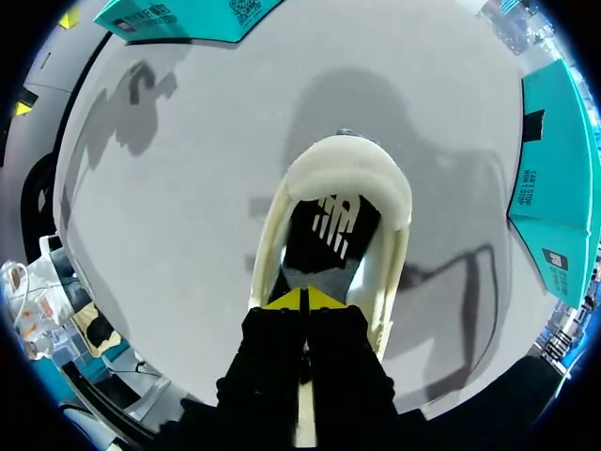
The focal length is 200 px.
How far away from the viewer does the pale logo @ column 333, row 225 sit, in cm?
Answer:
13.9
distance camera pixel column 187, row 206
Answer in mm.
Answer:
190
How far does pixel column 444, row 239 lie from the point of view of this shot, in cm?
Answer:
17.1
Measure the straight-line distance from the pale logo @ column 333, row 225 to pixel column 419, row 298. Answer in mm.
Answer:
143
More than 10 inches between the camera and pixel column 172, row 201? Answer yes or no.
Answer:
no
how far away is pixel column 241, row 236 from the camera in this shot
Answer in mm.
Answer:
188
